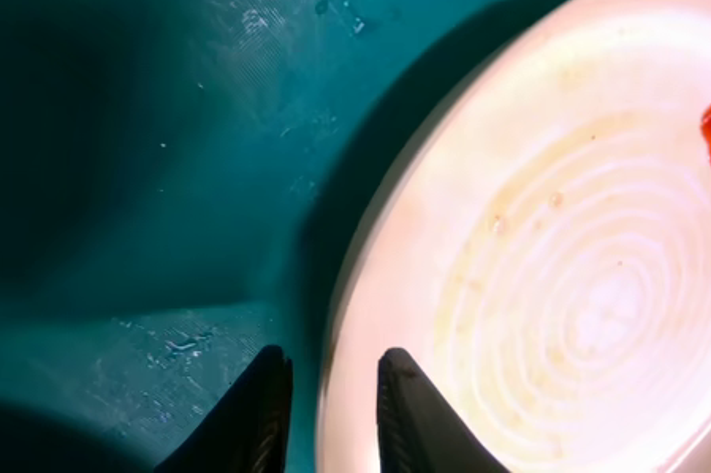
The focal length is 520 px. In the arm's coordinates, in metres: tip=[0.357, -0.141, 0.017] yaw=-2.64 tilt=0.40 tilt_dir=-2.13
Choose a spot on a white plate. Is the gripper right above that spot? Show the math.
White plate: at (612, 320)
Going straight down, the gripper lands at: (298, 320)
Error right in the picture ≈ 0.092 m
Error up in the picture ≈ -0.016 m
Picture right, in the arm's axes = (cos(yaw), sin(yaw)) = (cos(-2.64), sin(-2.64)) = (-0.877, -0.481)
Picture up, in the arm's axes = (-sin(yaw), cos(yaw)) = (0.481, -0.877)
Move = error right × picture right + error up × picture up = 0.092 × (-0.877, -0.481) + (-0.016) × (0.481, -0.877) = (-0.088, -0.030) m
New position = tip + move = (0.357, -0.141) + (-0.088, -0.030) = (0.269, -0.171) m
Length of the move = √((-0.088)² + (-0.030)²) = 0.093 m
Lined up (within 0.02 m)? 0.093 ≥ 0.02, so no
